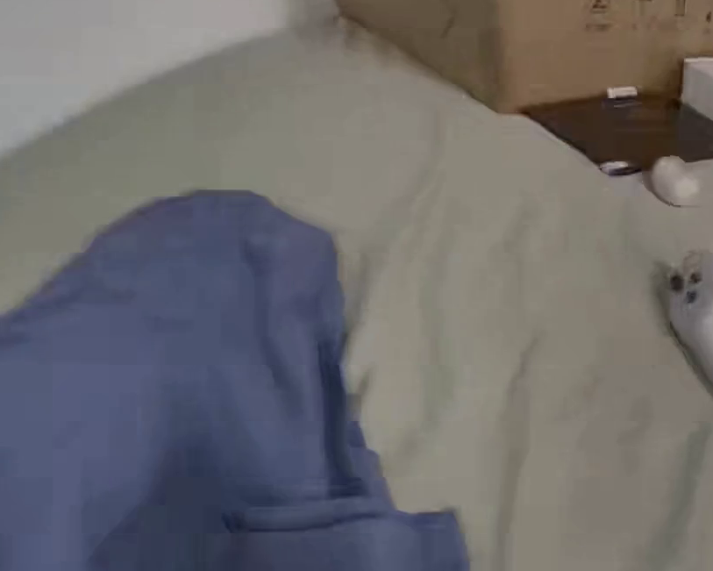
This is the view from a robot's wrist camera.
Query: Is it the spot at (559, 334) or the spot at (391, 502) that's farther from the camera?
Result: The spot at (559, 334)
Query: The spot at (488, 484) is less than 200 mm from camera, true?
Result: No
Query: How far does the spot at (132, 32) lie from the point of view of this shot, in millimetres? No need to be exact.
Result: About 893 mm
